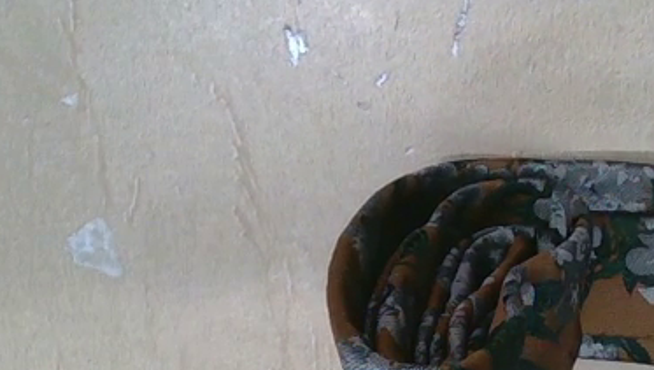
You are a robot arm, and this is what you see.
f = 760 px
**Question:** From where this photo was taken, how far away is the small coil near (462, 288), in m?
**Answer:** about 0.152 m

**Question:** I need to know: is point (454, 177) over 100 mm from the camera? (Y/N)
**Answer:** Y

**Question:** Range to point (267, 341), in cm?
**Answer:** about 22.2 cm

